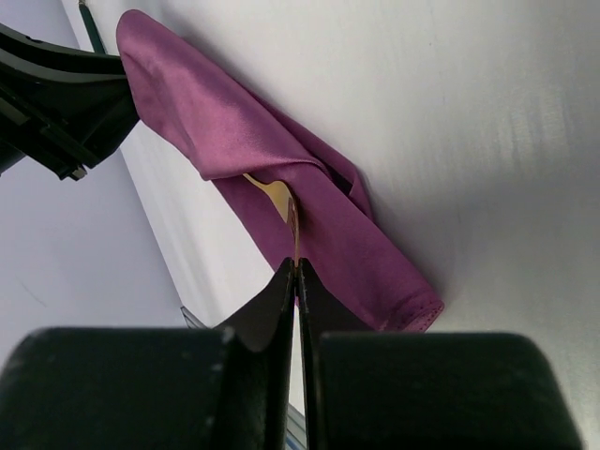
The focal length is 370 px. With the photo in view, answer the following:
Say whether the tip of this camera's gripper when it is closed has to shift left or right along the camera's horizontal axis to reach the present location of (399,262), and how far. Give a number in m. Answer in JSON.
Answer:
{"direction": "right", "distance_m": 0.038}

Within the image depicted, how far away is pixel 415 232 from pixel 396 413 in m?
0.11

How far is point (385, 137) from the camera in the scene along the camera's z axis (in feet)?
0.41

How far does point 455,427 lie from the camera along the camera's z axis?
0.03 meters

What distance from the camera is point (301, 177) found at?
0.15 meters

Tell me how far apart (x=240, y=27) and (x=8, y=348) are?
0.71m

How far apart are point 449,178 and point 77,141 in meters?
0.25

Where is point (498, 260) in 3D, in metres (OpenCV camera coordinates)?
(0.057, 0.010, 0.106)

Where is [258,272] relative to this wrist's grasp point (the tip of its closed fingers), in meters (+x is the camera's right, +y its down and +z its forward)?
(-0.030, 0.019, 0.133)

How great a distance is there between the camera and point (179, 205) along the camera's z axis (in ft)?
1.40

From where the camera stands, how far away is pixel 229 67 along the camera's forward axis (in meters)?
0.20

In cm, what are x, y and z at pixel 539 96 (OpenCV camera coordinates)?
(5.4, -2.9, 8.2)

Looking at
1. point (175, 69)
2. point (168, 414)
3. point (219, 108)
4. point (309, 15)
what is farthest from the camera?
point (175, 69)

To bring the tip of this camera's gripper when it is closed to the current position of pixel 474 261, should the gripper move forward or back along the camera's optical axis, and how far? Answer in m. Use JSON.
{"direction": "back", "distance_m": 0.036}

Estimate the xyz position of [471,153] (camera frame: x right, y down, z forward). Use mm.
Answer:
(47, -20, 101)

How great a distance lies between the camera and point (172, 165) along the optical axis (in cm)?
38.6

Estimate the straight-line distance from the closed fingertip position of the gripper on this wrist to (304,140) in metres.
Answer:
0.06

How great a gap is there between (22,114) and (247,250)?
169 millimetres

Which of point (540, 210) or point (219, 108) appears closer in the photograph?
point (540, 210)

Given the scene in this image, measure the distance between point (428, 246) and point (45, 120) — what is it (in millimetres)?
243

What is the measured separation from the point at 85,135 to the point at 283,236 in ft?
0.57

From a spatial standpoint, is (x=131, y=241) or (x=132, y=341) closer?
(x=132, y=341)

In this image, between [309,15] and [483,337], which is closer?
[483,337]

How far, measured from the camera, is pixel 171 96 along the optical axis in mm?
216

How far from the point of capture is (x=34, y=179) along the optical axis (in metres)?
0.63

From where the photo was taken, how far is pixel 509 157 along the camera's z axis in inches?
3.64

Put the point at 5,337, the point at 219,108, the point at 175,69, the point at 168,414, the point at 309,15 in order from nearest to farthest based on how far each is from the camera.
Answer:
the point at 168,414
the point at 309,15
the point at 219,108
the point at 175,69
the point at 5,337
